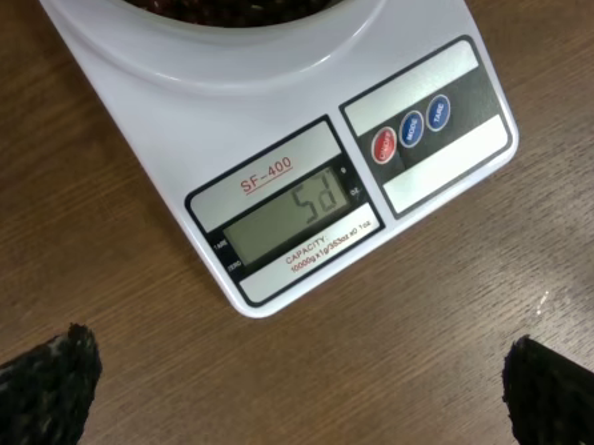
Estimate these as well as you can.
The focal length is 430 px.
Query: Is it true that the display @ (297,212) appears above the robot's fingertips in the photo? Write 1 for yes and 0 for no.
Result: 1
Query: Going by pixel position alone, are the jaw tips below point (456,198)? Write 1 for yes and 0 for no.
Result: 1
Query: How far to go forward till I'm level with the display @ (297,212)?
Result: about 3.5 inches
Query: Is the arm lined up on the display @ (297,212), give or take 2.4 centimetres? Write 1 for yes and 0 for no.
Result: 1
